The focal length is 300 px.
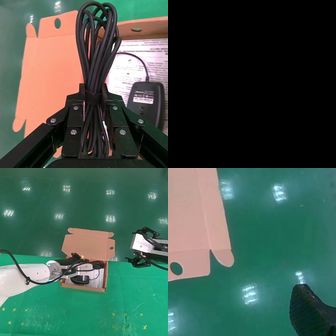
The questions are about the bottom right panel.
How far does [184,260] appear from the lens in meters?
0.473

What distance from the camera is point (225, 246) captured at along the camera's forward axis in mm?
555

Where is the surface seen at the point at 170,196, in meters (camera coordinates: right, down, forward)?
(-0.133, -0.092, 0.480)

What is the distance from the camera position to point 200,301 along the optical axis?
56.8 centimetres

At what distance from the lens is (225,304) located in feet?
2.063

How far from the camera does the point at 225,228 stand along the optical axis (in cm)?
56.7

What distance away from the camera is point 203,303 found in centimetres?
57.4

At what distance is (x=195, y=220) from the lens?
20.18 inches

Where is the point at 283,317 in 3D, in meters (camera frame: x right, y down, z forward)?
(0.079, 0.173, 0.813)

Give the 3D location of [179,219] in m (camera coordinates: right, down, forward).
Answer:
(-0.119, -0.055, 0.485)

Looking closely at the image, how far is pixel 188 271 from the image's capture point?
47.3cm

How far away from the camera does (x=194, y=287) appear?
563mm
